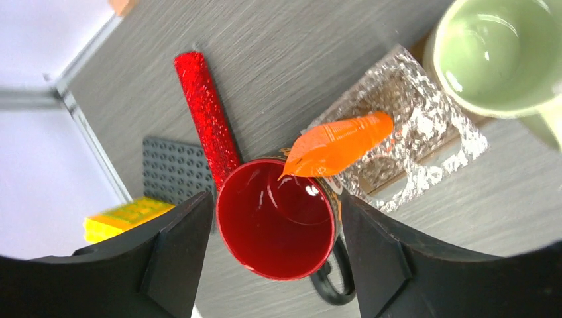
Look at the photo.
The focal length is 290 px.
1. Advance the TCP 30 millimetres along its approach direction: would it remain short of the glossy red mug at (275, 228)? (Y/N)
Y
